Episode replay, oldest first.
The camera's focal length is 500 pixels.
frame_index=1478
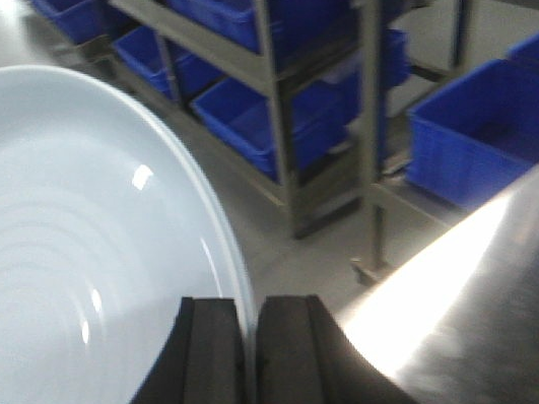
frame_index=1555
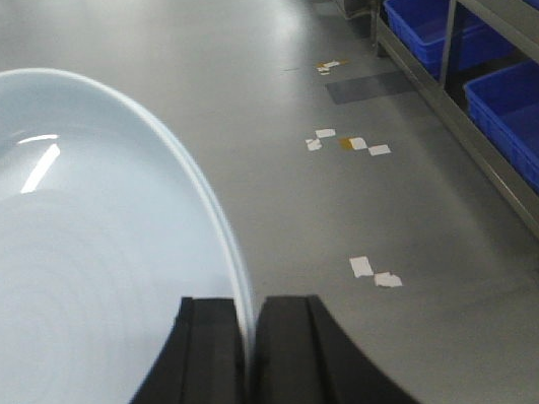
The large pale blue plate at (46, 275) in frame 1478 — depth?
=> Roughly 15.8 cm.
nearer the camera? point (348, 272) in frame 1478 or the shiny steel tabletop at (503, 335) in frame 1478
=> The shiny steel tabletop at (503, 335) in frame 1478 is nearer.
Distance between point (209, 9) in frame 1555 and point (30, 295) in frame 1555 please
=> Estimated: 319.0 cm.
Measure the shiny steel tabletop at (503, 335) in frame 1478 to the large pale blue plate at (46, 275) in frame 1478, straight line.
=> Approximately 24.1 cm.
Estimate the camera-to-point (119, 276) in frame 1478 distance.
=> It's roughly 15.3 cm from the lens.
